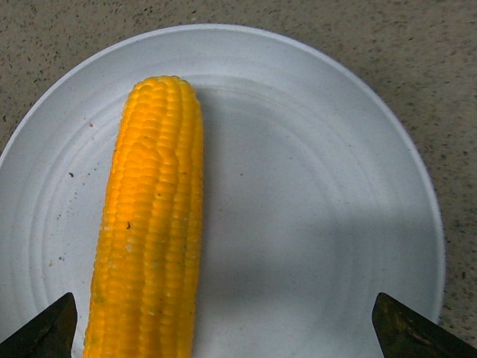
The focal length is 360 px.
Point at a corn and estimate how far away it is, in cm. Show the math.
Pixel: (144, 280)
Endpoints: (98, 242), (200, 254)
Size in pixels = √((200 - 98)² + (254 - 242)²) = 103 px
Actual size ≈ 4.6 cm
Distance = focal length · actual size / size in pixels = 360 · 4.6 / 103 = 16.1 cm
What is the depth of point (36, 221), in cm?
20.4
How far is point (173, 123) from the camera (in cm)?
16.0
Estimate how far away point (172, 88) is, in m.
0.164
